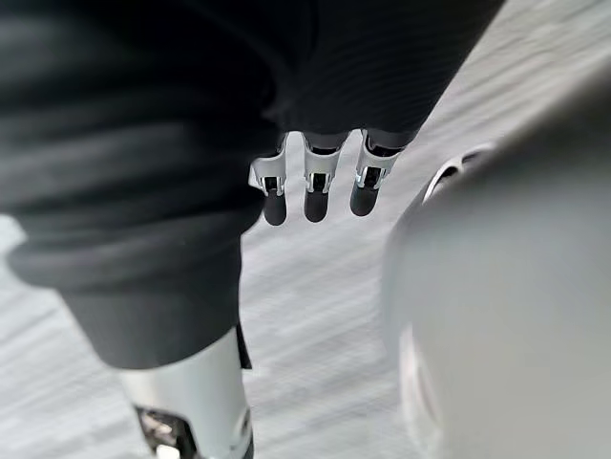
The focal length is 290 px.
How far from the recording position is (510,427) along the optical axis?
17.3 centimetres

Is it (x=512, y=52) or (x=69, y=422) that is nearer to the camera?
(x=512, y=52)

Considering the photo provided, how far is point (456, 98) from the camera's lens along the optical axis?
0.650 meters

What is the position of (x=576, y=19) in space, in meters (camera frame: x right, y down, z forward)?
(0.590, -0.472, 0.585)

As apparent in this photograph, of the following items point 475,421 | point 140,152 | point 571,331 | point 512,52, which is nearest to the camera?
point 140,152

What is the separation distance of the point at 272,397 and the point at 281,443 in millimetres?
90

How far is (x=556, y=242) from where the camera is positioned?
154mm

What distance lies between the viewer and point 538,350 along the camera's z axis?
0.155 m

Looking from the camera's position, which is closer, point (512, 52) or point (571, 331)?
point (571, 331)

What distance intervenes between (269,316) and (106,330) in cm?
67.1

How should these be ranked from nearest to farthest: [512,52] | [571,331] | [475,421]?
[571,331] → [475,421] → [512,52]

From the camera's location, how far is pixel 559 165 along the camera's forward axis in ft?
0.572

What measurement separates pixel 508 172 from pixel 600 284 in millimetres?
89

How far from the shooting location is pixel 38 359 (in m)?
1.030

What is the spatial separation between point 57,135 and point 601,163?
241mm

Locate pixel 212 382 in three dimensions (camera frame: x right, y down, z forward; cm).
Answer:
(-1.9, 3.1, 6.2)

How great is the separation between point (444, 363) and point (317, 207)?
0.147 metres

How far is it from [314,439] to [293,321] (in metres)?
0.238

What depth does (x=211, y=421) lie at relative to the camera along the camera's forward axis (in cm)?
6.3

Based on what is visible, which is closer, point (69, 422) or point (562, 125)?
point (562, 125)

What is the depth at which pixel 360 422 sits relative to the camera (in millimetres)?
568

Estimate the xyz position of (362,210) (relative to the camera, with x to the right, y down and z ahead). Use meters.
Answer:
(0.044, -0.021, 0.199)

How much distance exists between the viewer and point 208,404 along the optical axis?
0.204ft
